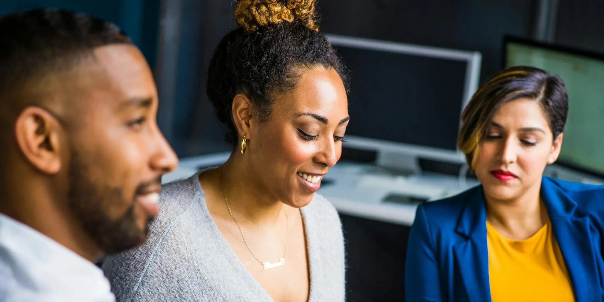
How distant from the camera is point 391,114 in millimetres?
2877

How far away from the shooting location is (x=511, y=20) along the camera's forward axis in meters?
2.95

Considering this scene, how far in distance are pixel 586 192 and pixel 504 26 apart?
1.48 metres

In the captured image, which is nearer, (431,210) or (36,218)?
(36,218)

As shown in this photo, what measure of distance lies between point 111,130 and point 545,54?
2152 millimetres

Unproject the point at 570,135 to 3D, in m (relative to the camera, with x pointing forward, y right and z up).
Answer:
(2.40, 1.04, 0.06)

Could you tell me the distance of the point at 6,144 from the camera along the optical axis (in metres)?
0.67

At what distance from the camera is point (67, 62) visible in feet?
2.26

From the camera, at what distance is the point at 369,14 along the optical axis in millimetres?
3141

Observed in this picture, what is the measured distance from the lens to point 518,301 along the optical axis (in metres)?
1.50

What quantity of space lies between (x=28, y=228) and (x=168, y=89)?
8.13 feet

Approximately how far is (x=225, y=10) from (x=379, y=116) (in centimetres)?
98

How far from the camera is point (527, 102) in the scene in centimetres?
154

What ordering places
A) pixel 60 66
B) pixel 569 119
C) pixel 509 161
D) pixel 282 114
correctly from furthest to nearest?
pixel 569 119 > pixel 509 161 > pixel 282 114 > pixel 60 66

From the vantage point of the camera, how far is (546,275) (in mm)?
1535

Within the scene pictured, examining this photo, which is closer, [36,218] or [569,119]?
[36,218]

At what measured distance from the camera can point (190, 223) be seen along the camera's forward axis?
1.26 metres

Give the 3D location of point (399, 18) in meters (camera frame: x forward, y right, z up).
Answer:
(3.10, 0.49, 0.67)

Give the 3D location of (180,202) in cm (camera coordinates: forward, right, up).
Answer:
(128, -25, -11)

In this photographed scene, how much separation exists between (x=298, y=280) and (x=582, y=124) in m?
1.51

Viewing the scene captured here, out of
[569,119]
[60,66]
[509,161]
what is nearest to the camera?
[60,66]

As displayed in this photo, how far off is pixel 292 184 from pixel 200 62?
6.97 feet

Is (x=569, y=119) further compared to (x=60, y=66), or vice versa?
(x=569, y=119)
